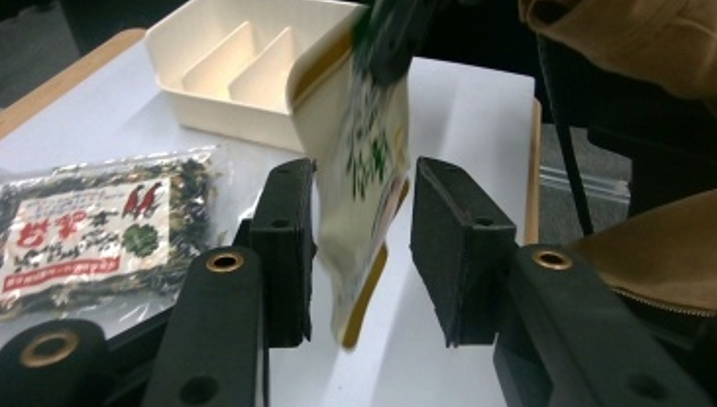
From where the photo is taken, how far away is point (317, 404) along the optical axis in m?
0.252

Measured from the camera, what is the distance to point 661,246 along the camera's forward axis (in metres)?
0.335

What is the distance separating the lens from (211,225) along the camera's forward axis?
329 millimetres

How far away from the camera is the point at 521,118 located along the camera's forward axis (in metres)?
0.465

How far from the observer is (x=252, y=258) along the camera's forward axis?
0.077 m

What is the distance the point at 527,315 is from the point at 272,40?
1.529ft

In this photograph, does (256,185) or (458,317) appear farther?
(256,185)

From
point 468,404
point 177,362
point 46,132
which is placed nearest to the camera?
point 177,362

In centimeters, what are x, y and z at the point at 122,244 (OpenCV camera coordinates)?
(-17.5, 3.1, 30.6)

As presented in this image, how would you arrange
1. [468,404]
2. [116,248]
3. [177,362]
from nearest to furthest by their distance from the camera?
[177,362] < [468,404] < [116,248]

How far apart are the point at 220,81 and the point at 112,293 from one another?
0.251 m

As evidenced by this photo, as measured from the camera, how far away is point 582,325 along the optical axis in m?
0.062

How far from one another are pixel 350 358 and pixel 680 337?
224 millimetres

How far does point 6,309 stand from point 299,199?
0.291 metres

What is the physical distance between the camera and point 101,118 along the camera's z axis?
442 mm

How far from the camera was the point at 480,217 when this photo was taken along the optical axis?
85mm

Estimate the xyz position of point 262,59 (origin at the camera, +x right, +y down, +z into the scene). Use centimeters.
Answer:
(-9.6, -14.3, 42.4)

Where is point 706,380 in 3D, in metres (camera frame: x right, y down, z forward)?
(0.051, 0.026, 0.065)

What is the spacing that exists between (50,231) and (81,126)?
166 mm

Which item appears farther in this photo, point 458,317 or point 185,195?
point 185,195

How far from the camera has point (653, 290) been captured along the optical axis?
0.320m

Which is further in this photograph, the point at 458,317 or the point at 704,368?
the point at 458,317

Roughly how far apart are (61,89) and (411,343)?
50.5cm
